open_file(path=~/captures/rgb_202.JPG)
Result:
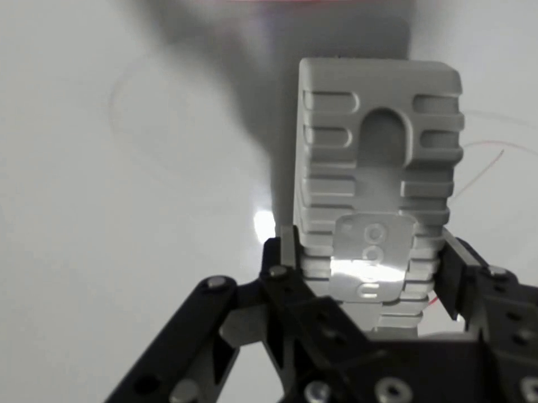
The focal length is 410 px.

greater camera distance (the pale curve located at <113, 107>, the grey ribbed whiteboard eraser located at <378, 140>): the pale curve
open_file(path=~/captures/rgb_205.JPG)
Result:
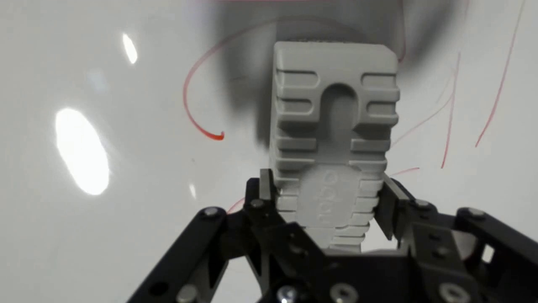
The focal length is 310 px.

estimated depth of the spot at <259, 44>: 182 mm
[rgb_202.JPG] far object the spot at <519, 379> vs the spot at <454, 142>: the spot at <454, 142>
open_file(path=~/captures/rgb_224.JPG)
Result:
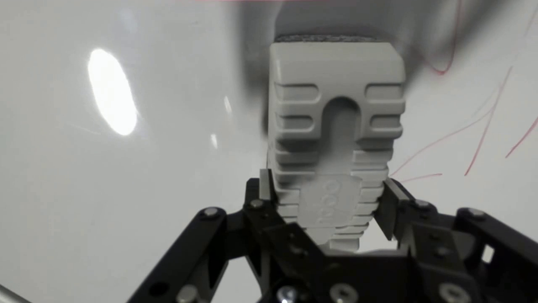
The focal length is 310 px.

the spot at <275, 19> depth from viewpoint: 155 mm
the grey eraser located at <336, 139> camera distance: 142 mm
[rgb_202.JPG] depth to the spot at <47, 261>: 259 mm
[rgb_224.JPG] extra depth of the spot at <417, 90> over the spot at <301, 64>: 55 mm
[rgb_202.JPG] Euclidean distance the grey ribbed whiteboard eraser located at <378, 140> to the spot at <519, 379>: 83 mm
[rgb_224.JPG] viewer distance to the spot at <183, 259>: 95 mm
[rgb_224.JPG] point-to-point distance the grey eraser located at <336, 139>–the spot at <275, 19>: 68 mm
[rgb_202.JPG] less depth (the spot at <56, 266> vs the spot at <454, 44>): the spot at <454, 44>
